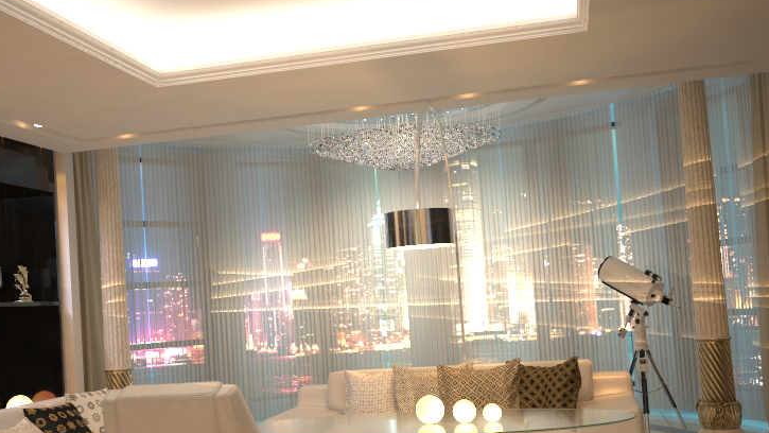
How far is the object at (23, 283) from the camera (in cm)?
753.2
